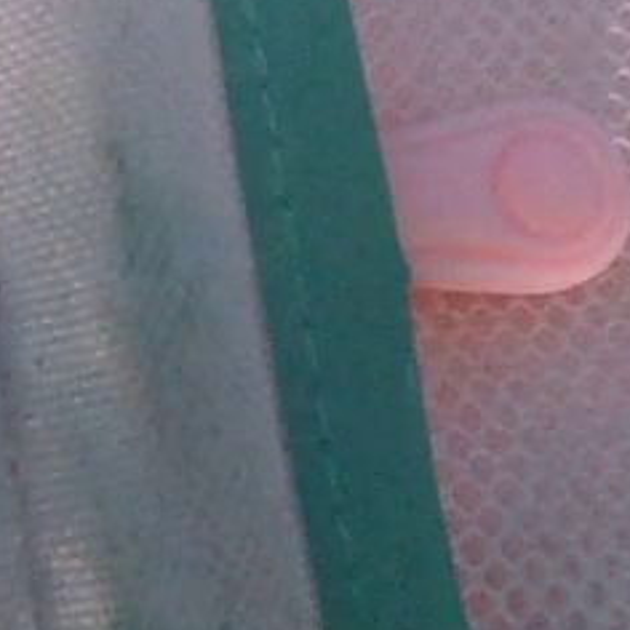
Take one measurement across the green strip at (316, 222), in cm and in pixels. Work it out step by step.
Physical size ≈ 1.2 cm
Opposite edges: (252, 233), (392, 210)
Size in pixels = √((392 − 252)² + (233 − 210)²) = 142 px
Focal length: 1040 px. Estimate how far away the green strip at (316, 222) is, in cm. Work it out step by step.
Depth = focal length × physical size / size in pixels = 1040 × 1.2 / 142 = 8.8 cm
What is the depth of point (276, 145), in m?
0.09
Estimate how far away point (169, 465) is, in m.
0.09
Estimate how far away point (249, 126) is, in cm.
8.6
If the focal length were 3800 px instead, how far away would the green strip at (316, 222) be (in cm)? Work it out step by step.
Depth = focal length × physical size / size in pixels = 3800 × 1.2 / 142 = 32.1 cm
